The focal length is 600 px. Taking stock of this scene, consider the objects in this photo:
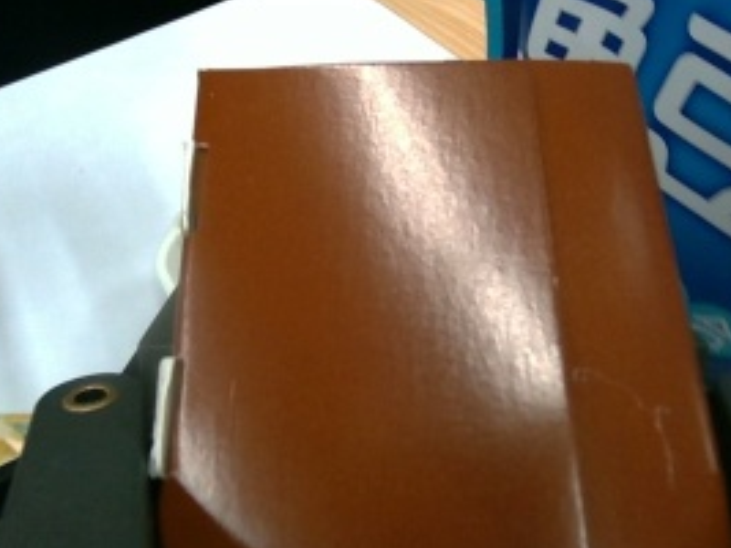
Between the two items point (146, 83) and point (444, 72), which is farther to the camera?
point (146, 83)

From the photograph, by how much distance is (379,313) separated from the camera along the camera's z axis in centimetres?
7.5

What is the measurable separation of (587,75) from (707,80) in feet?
0.172

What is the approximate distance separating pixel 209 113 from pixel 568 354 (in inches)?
2.34

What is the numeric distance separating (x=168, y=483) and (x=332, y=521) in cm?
1.9

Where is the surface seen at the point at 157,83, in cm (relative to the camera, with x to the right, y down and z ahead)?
(-14.5, -13.3, 41.3)

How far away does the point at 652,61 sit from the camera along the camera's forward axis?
13.3 cm

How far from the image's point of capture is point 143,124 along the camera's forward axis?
15.23 inches

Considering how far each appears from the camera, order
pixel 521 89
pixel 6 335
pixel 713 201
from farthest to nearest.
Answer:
pixel 6 335, pixel 713 201, pixel 521 89

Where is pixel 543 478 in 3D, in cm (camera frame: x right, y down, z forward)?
(2.0, 2.3, 6.8)

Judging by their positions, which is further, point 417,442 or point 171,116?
point 171,116

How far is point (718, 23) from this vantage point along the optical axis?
0.119 m

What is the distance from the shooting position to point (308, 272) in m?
0.077

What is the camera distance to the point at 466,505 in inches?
2.62

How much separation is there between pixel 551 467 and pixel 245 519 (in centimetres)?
3.5

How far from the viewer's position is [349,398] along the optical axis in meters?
0.071

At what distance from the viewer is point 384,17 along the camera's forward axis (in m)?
0.437

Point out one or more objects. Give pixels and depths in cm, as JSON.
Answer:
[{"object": "carton", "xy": [428, 343], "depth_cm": 7.3}]
